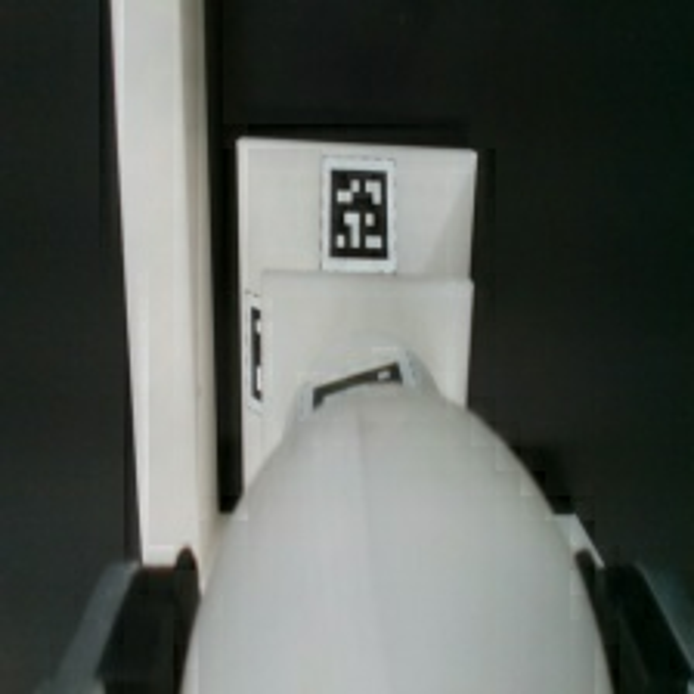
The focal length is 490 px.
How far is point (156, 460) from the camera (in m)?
0.171
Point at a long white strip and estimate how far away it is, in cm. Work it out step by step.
Position in the image: (165, 249)
Endpoints: (126, 292), (209, 288)
Size in pixels = sqrt((209 - 126)^2 + (292 - 288)^2) = 83 px
True size ≈ 2.8 cm
Depth = focal length * true size / size in pixels = 490 * 2.8 / 83 = 16.5 cm
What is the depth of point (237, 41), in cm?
17.8
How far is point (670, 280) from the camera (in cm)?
19.9
